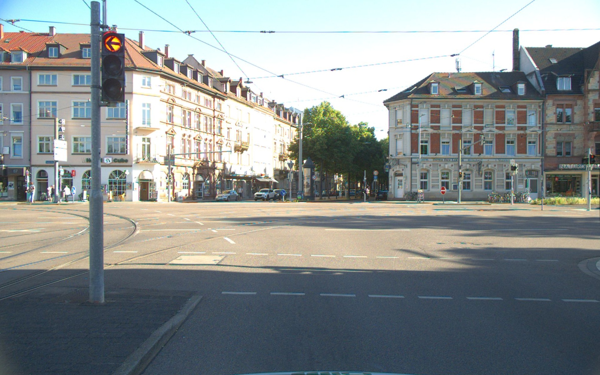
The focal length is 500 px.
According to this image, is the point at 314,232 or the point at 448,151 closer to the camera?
the point at 314,232

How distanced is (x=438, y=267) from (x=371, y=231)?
670 centimetres

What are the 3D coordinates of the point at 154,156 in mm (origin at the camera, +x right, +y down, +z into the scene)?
(-17435, -3060, 58315)

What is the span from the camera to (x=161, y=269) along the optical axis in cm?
840

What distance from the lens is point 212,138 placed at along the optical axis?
72768 mm

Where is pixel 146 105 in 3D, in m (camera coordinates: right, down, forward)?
(-18.21, -8.66, 57.92)

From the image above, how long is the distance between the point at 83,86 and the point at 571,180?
190ft

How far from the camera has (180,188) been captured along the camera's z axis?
2498 inches

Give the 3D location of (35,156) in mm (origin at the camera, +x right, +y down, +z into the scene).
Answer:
(-30370, -3056, 56965)

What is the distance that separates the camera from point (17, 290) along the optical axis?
6.79 metres

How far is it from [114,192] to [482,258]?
174 feet

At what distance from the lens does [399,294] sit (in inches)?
283

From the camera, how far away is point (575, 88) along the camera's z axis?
58.4m

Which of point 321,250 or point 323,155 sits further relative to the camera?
point 323,155

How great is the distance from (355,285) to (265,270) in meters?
1.87

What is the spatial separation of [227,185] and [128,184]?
2150 centimetres

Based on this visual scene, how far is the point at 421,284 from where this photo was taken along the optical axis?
25.9 feet

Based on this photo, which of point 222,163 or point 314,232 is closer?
point 314,232

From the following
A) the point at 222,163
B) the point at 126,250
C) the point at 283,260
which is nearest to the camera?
the point at 283,260

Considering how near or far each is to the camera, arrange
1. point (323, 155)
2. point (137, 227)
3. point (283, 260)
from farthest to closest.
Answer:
1. point (323, 155)
2. point (137, 227)
3. point (283, 260)

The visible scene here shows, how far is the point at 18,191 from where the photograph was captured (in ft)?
188

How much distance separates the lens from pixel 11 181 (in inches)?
2243

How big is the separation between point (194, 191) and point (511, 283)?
62.0m
